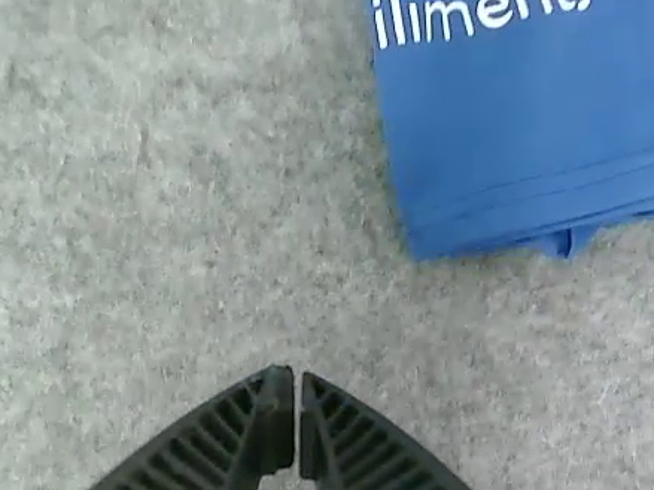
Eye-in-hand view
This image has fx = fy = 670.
how far between the surface at (x=435, y=26) and the surface at (x=428, y=392)
Give it in cm.
approximately 13.4 cm
how far apart the surface at (x=256, y=29) and the surface at (x=240, y=463)
Give it in cm.
approximately 19.7 cm
Distance of the surface at (x=435, y=26) from the lens? Give it in cm.
approximately 24.3 cm
